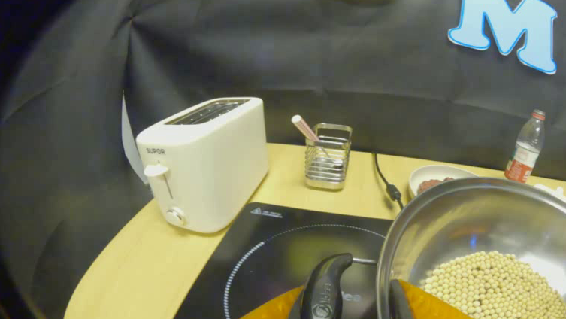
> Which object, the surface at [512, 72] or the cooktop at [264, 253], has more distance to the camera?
The surface at [512, 72] is farther.
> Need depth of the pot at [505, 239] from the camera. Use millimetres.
Approximately 166 mm.
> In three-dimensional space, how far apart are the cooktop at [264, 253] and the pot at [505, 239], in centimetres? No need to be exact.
~27 cm
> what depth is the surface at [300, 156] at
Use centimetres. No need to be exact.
Depth: 58 cm.
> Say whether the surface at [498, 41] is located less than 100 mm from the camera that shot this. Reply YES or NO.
NO
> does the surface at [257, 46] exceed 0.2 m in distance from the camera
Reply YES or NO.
YES
